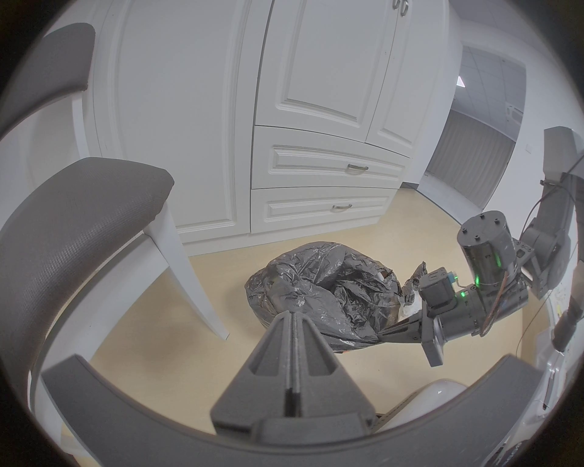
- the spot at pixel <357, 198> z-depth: 0.687 metres
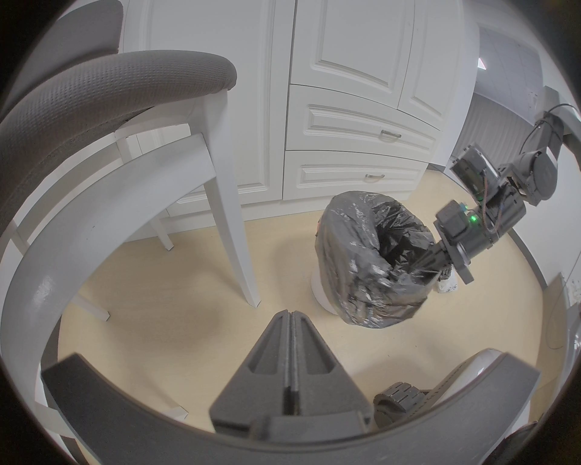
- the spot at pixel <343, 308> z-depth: 0.206 metres
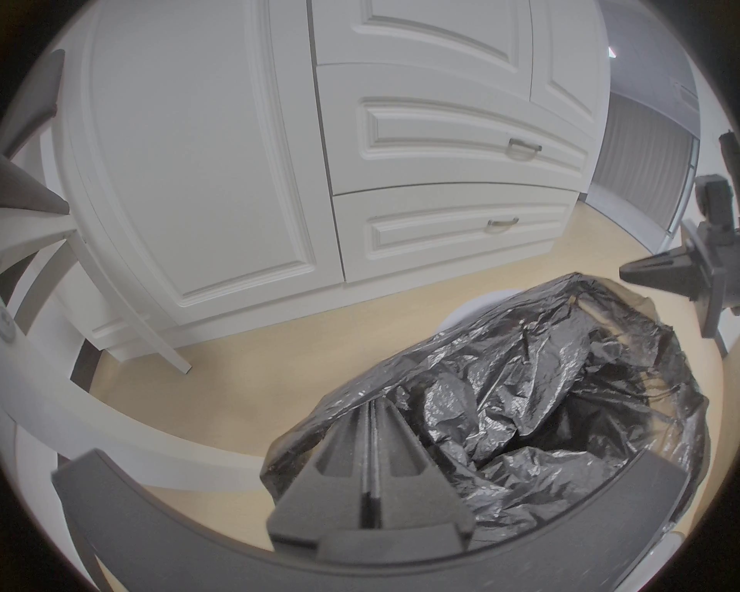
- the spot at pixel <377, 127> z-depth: 0.227 metres
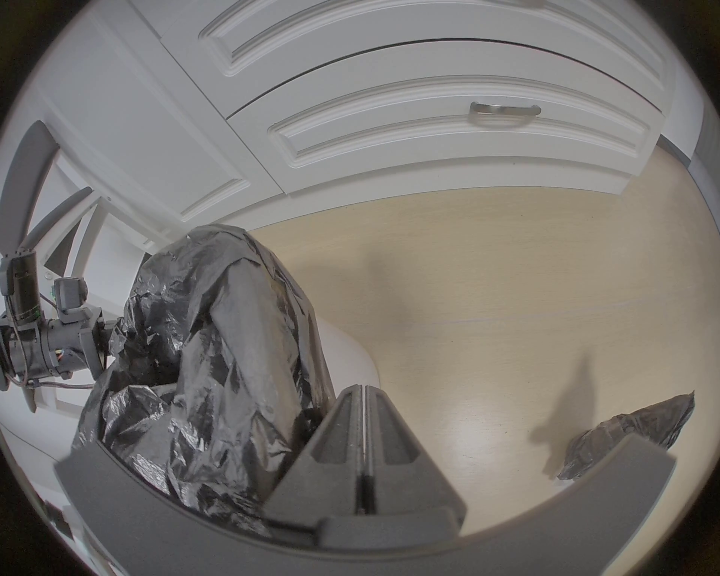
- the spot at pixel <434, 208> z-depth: 0.337 metres
